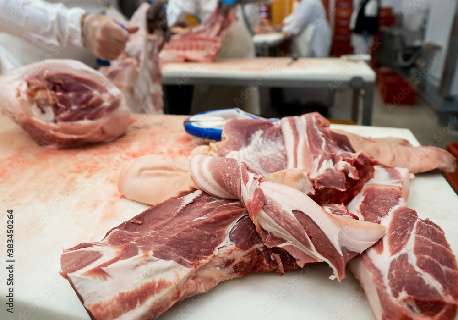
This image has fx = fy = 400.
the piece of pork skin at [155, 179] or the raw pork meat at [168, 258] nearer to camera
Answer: the raw pork meat
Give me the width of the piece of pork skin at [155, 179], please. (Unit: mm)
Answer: 86 mm
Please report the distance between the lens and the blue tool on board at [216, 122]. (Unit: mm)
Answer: 887 mm
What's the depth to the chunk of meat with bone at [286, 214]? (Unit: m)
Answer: 0.548 m
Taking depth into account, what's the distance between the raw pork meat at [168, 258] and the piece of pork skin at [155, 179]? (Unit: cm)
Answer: 20.0 cm
